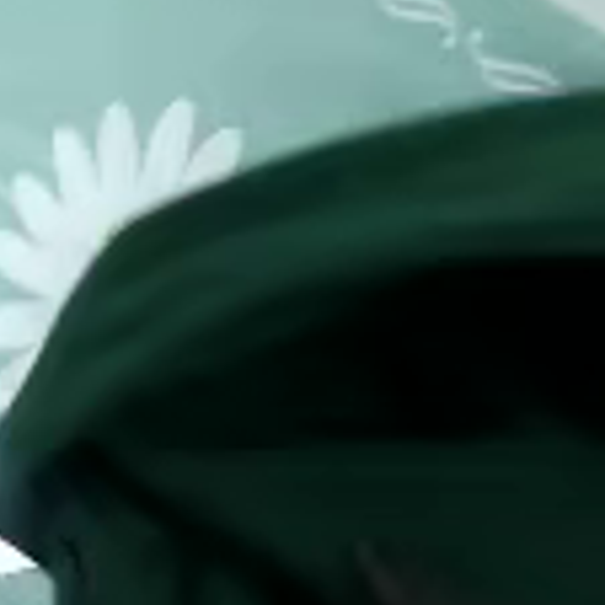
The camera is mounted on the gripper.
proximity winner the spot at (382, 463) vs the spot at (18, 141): spot at (382, 463)
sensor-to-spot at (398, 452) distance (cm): 32
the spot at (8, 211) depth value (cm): 40
